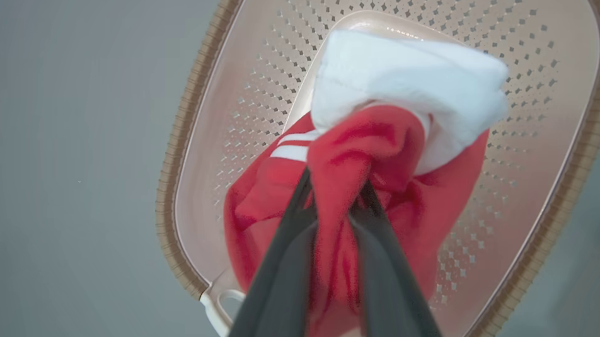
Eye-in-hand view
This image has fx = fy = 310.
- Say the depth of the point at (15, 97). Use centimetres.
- 45.2 centimetres
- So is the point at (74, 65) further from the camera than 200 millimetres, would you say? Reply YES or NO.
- YES
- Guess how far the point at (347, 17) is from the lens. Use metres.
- 0.290 metres
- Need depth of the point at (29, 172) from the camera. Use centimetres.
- 45.8 centimetres
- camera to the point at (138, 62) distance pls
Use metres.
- 0.395 metres
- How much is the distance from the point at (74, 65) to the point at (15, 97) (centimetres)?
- 11.7 centimetres
